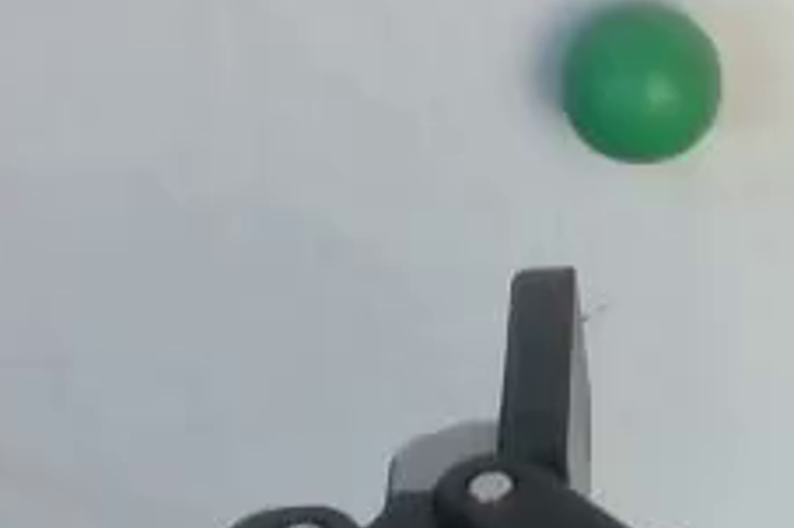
(1) quick one: x, y, z of the green ball from the camera in centimetres? axes x right, y down, z forward.
Solution: [-1.5, -13.7, 56.1]
